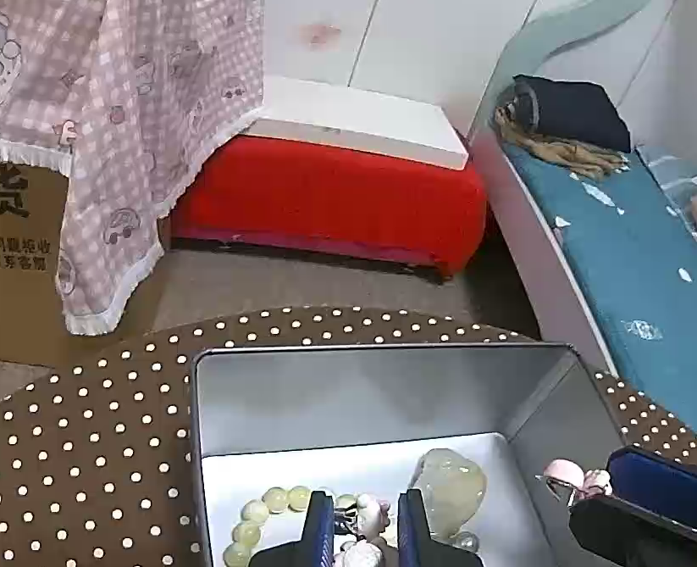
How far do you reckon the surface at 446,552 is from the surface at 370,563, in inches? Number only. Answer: 1.2
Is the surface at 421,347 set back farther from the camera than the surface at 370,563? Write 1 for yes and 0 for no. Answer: 1
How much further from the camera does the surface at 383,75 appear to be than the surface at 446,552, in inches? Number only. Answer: 52.4
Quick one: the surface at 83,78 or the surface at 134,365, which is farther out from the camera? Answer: surface at 83,78
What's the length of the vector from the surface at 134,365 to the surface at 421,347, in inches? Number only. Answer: 5.2
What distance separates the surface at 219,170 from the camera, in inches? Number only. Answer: 45.9
